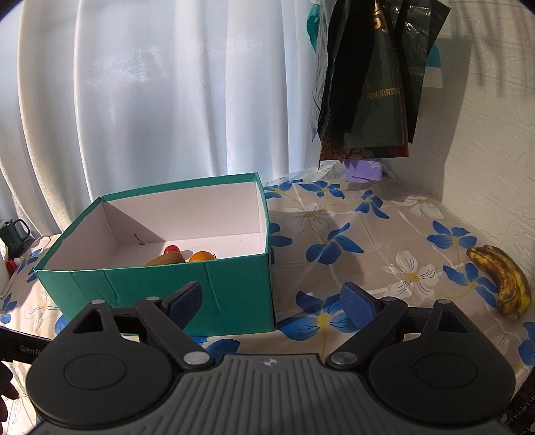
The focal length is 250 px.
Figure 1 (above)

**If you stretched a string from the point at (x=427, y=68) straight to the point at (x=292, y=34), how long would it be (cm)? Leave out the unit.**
30.2

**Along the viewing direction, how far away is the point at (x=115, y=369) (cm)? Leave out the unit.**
4.5

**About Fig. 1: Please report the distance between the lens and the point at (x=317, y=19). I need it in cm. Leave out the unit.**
36.8

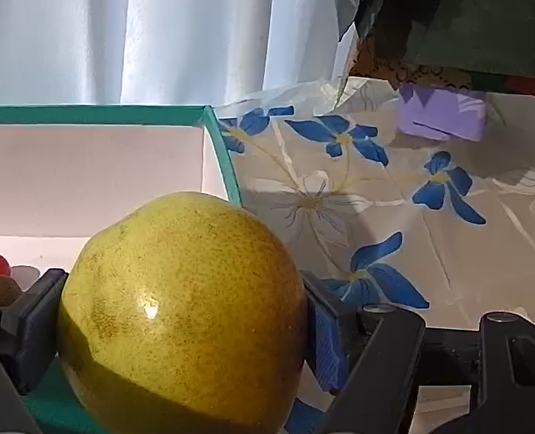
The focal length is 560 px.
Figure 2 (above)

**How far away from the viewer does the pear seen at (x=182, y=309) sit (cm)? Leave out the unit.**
10.1

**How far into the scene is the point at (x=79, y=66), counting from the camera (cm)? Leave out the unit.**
52.8

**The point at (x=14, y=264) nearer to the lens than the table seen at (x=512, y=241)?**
yep

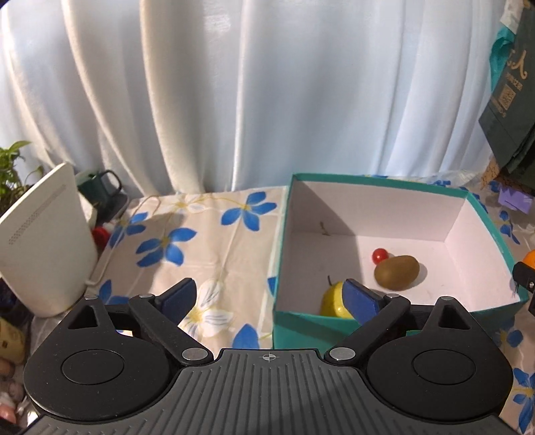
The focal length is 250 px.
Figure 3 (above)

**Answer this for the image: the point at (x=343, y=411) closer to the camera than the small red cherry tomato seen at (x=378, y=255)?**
yep

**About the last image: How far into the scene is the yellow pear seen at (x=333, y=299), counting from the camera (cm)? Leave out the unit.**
25.6

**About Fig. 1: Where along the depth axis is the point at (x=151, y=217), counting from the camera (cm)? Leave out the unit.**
39.5

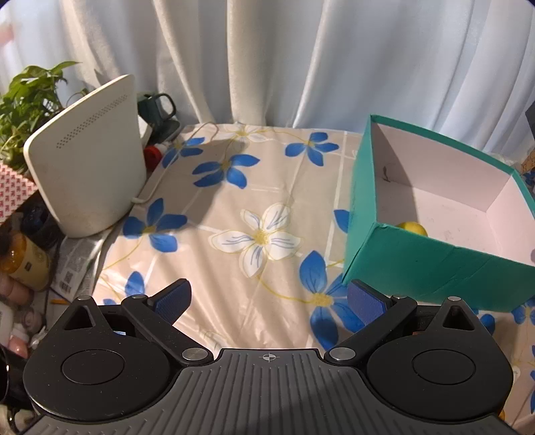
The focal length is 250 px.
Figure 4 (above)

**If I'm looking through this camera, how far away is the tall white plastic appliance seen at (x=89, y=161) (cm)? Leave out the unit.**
25.0

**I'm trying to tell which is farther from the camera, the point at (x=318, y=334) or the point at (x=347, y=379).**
point at (x=318, y=334)

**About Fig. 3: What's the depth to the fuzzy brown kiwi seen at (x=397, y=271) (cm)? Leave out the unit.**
28.0

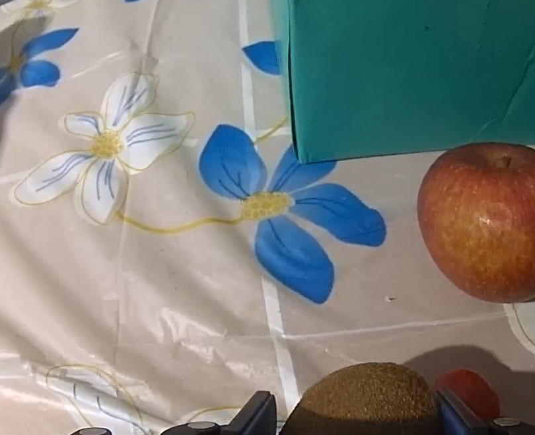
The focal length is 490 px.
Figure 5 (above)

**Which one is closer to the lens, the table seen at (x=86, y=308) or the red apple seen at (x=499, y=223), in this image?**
red apple

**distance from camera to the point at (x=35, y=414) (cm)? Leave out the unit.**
18.3

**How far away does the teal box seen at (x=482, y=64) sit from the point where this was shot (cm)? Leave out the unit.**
19.4

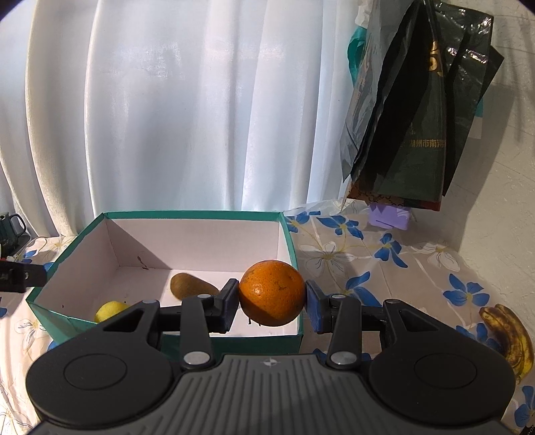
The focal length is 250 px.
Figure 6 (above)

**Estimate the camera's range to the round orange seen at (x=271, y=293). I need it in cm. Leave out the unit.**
11.3

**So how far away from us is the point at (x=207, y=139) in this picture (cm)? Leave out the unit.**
47.2

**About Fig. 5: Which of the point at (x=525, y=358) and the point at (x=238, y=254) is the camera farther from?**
point at (x=238, y=254)

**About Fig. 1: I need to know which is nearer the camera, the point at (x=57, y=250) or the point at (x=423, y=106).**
point at (x=57, y=250)

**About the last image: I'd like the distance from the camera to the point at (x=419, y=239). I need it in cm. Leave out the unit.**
48.6

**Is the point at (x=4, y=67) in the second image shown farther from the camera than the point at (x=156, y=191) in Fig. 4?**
yep

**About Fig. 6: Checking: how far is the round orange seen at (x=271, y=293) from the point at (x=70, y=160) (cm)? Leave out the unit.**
51.6

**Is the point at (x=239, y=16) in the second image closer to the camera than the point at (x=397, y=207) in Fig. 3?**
nope

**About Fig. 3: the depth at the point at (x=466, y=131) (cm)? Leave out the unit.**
43.1

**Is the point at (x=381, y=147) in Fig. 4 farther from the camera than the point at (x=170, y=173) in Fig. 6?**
nope

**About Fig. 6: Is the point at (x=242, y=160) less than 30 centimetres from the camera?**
nope

